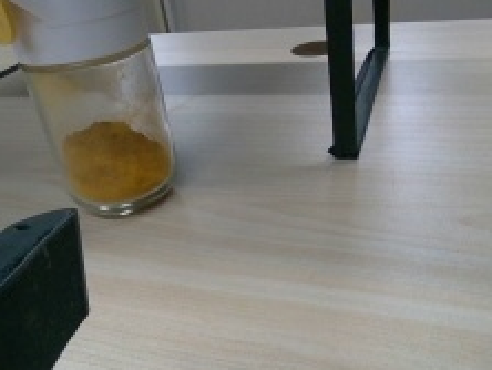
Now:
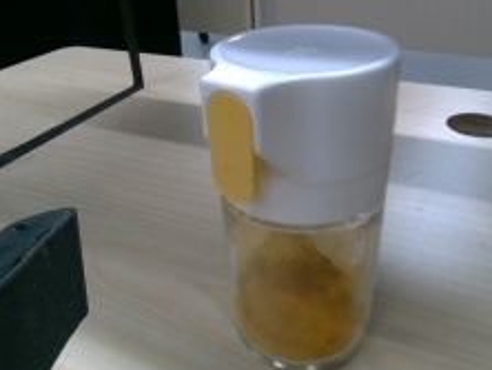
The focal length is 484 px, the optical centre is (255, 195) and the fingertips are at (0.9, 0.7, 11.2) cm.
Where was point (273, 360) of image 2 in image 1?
[96, 206]
